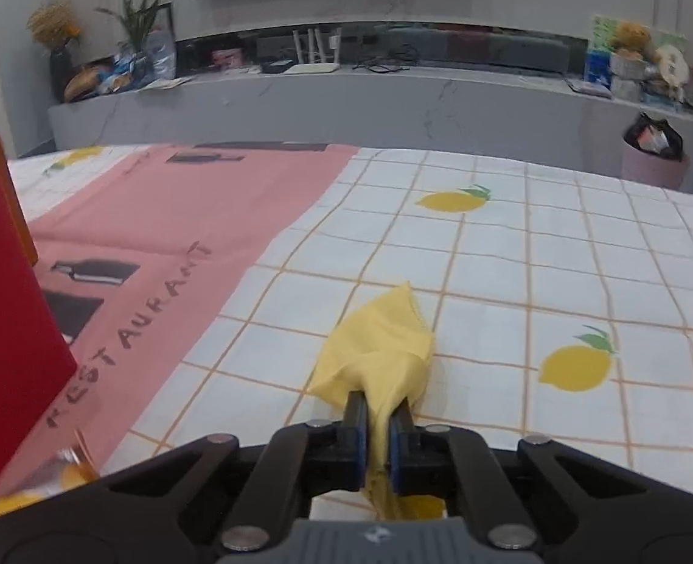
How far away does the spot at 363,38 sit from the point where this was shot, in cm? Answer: 160.8cm.
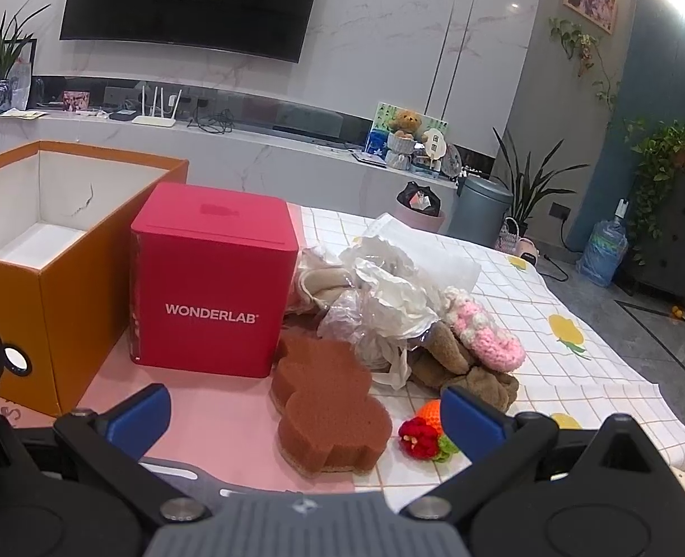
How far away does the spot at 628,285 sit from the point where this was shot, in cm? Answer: 239.3cm.
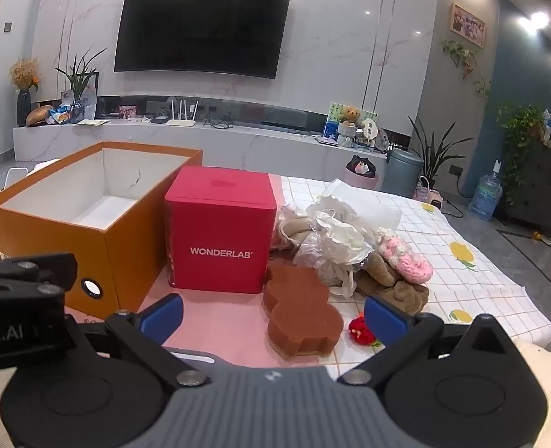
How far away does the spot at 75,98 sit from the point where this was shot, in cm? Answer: 156.5cm.
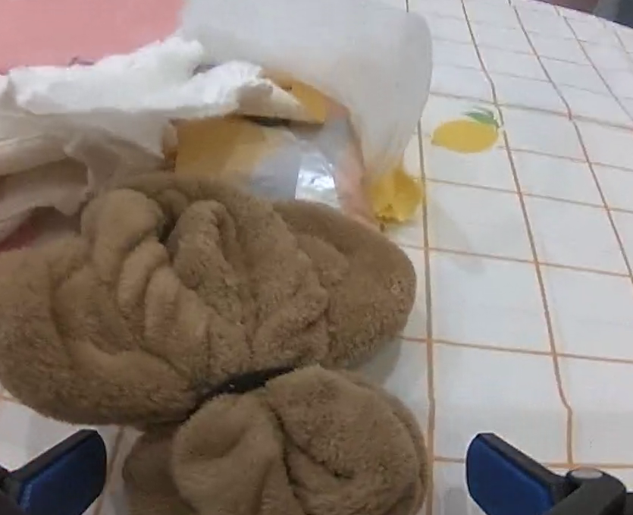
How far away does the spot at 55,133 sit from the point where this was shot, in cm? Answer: 17.2cm.
